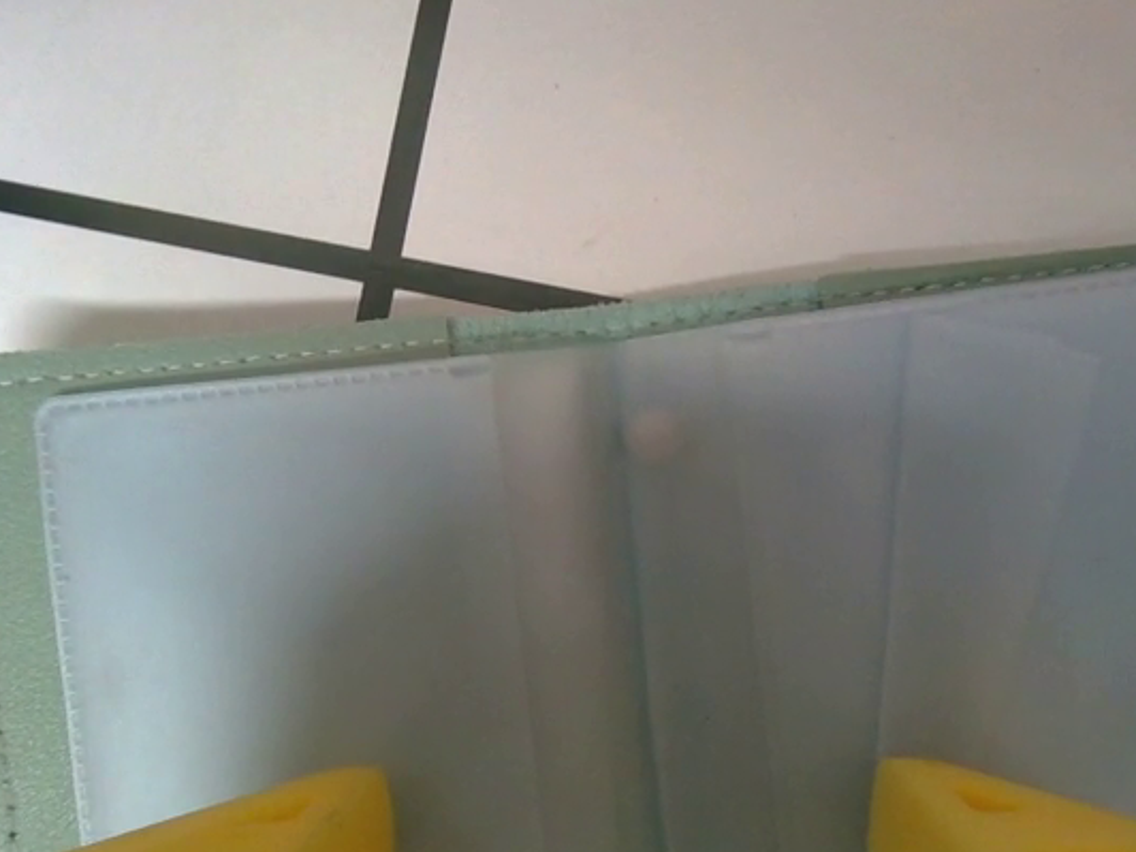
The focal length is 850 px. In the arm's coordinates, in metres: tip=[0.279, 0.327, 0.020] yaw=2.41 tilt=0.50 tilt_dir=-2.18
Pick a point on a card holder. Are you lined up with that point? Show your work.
Card holder: at (635, 530)
Where the gripper would land: (633, 788)
Offset right in the picture ≈ 0.001 m
Offset up in the picture ≈ 0.030 m
Picture right, in the arm's axes = (cos(yaw), sin(yaw)) = (cos(2.41), sin(2.41)) = (-0.744, 0.668)
Picture up, in the arm's axes = (-sin(yaw), cos(yaw)) = (-0.668, -0.744)
Move = offset right · picture right + offset up · picture up = 0.001 · (-0.744, 0.668) + 0.030 · (-0.668, -0.744) = (-0.021, -0.022) m
Target = tip + move = (0.279, 0.327) + (-0.021, -0.022) = (0.258, 0.305) m
Length of the move = √((-0.021)² + (-0.022)²) = 0.030 m
Lined up (within 0.02 m)? 0.030 ≥ 0.02, so no
